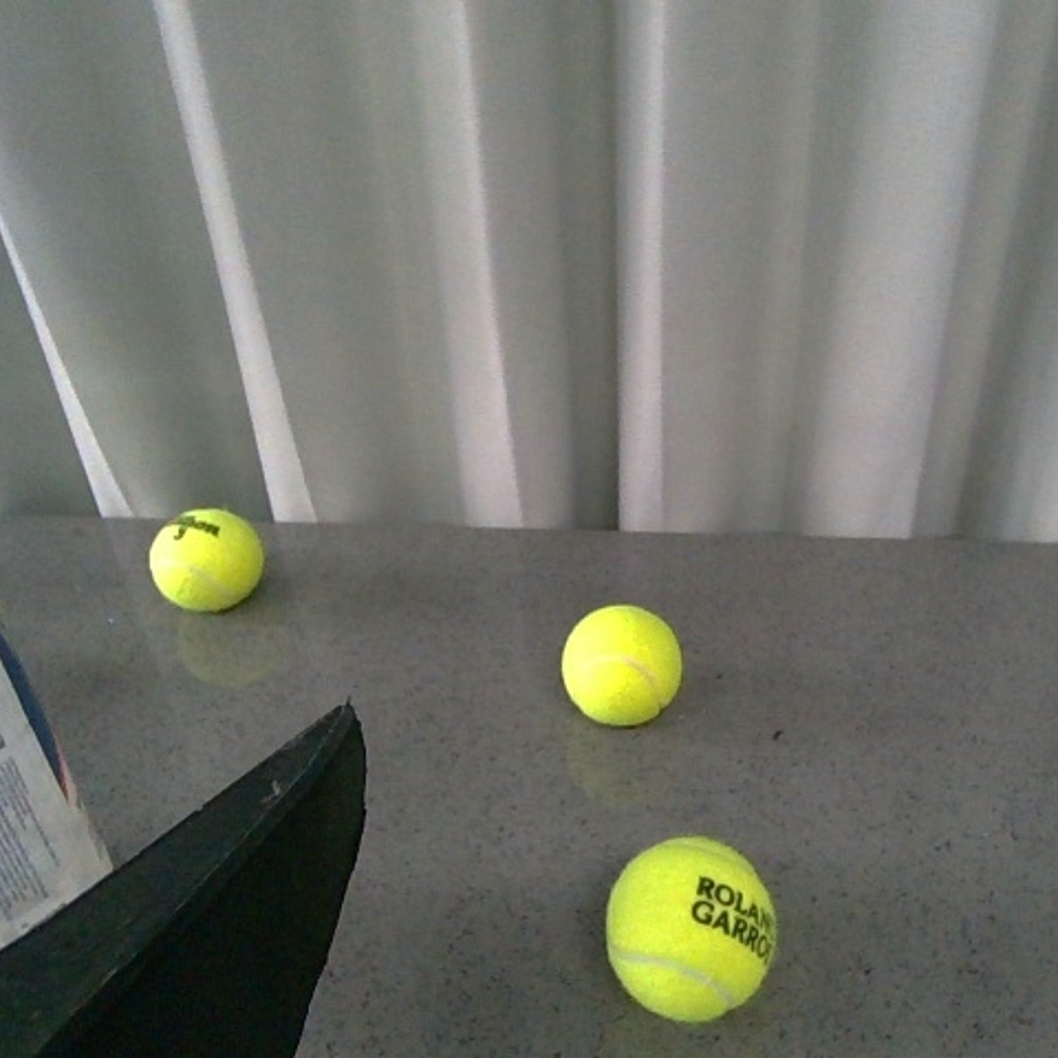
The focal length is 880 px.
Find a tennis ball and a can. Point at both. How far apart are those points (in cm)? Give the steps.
Tennis ball: pixel (691, 920), depth ≈ 32.7 cm
Can: pixel (18, 843), depth ≈ 30.1 cm
Difference across the image ≈ 23.7 cm
Depth difference = 32.7 − 30.1 = 2.6 cm
Total distance = √(difference across the image² + depth difference²) = √(23.7² + 2.6²) = 23.8 cm
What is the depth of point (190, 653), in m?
0.56
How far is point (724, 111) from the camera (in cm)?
54.0
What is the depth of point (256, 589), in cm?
62.2
